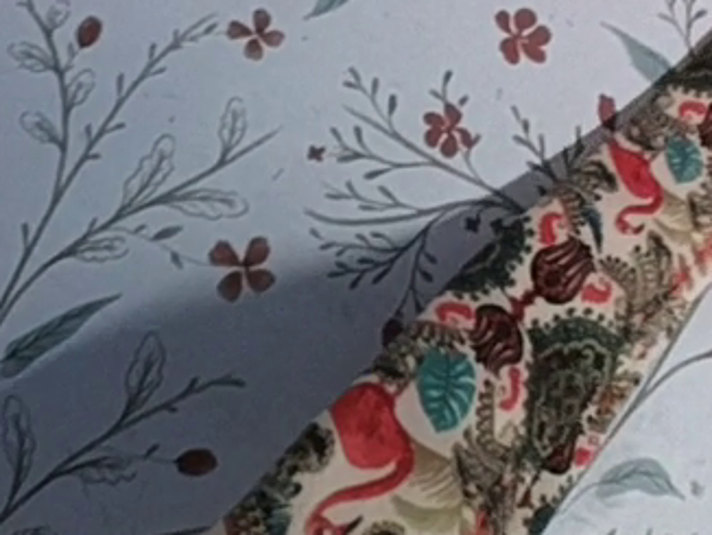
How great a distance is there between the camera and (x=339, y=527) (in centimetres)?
9.7

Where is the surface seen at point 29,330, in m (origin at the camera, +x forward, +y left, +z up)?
(0.143, 0.067, -0.013)

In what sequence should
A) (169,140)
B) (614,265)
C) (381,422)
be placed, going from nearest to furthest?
(381,422), (614,265), (169,140)

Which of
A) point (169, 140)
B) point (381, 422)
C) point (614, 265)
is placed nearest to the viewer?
point (381, 422)

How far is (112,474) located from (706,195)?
13.3 centimetres

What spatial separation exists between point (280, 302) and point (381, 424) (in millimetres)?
59

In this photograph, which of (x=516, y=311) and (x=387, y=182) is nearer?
(x=516, y=311)

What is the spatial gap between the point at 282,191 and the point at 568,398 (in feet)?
0.25

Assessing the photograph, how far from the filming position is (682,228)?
5.33 inches

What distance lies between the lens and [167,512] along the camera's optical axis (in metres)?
0.14

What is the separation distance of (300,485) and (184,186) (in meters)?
0.08

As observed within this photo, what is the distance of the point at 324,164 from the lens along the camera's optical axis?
163mm

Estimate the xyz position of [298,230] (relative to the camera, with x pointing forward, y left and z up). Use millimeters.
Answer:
(160, 12, 8)

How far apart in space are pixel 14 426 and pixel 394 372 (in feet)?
0.27

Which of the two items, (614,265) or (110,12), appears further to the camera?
(110,12)

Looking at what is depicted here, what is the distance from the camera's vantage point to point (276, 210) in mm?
159

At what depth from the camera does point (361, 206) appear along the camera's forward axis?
0.16 metres

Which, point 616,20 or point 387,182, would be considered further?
point 616,20

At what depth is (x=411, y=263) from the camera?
0.540 feet

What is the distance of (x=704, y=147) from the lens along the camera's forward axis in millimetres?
143

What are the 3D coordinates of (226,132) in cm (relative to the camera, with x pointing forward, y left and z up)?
(15.9, 2.8, 3.0)

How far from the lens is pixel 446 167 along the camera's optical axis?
170 millimetres
